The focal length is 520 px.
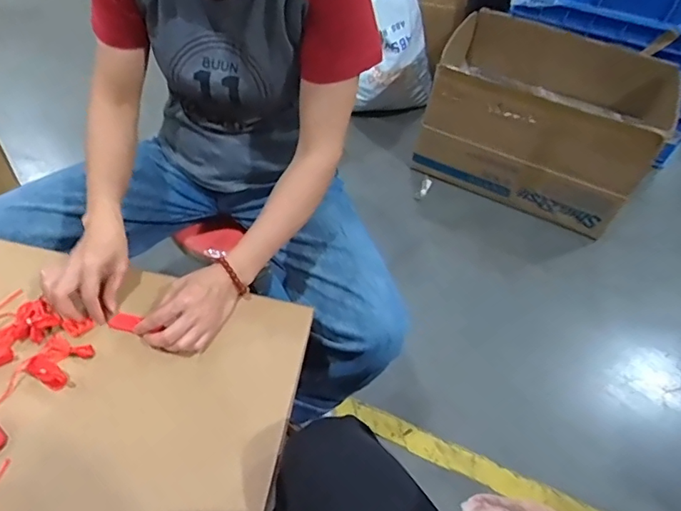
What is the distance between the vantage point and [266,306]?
0.671 meters

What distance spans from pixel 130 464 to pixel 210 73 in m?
0.481

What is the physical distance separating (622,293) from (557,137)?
17.06 inches

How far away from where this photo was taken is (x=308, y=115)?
0.663 meters

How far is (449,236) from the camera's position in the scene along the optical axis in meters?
1.395

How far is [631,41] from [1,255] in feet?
5.055

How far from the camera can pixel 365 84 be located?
150.4 cm

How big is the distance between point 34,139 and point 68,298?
3.823 feet

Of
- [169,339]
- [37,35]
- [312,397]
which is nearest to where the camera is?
[169,339]

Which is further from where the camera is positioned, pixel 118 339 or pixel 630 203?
pixel 630 203

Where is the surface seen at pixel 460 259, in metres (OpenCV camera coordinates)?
(0.313, 0.010, 1.375)

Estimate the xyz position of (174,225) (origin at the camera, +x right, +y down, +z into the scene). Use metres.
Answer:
(-0.279, -0.051, 0.855)

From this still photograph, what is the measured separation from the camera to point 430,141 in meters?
1.389

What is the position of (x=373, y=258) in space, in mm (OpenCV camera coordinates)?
(48, 3, 760)

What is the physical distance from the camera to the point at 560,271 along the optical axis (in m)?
1.349

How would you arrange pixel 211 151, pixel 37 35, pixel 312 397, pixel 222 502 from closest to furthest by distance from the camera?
pixel 222 502 → pixel 211 151 → pixel 312 397 → pixel 37 35

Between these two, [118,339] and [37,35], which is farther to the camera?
[37,35]

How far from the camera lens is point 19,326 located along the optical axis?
595 mm

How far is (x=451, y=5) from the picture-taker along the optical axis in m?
1.595

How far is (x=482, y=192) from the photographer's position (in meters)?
1.449

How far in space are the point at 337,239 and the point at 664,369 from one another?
2.952 feet

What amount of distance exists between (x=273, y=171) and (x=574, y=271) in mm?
905

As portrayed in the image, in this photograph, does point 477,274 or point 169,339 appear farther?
point 477,274
